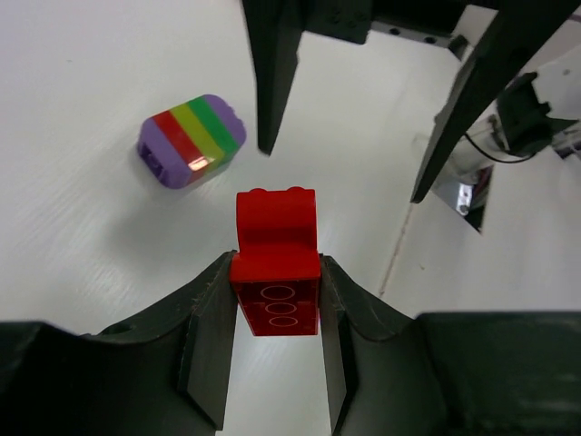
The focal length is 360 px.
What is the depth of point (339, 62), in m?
0.514
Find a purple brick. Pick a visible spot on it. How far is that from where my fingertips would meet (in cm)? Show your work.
Where the fingertips would meet: pixel (277, 262), depth ≈ 14.9 cm
Purple brick: pixel (158, 153), depth ≈ 31.0 cm
Forward = object depth - fingertip depth = 31.0 - 14.9 = 16.1 cm
Right of the fingertips ≈ -11.2 cm
Down from the fingertips ≈ -7.5 cm
Total distance = sqrt(forward^2 + right^2 + down^2) = sqrt(16.1^2 + (-11.2)^2 + (-7.5)^2) = 21.0 cm
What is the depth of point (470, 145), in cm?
51.9
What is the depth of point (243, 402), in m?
0.310
